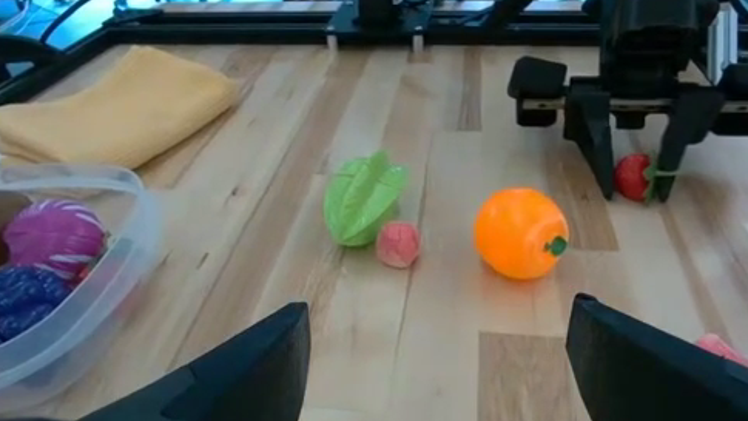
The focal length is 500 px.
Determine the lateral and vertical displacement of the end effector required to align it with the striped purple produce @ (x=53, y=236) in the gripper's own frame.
Left by 20.6 cm / down by 4.3 cm.
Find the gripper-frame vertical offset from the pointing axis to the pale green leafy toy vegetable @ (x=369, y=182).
Down by 2.6 cm.
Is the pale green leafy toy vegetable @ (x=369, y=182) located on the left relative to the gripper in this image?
Yes.
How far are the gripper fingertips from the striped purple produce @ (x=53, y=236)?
27.2 cm.
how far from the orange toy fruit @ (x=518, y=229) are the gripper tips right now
19.1 cm.
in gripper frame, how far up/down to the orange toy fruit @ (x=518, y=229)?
Down by 3.9 cm.
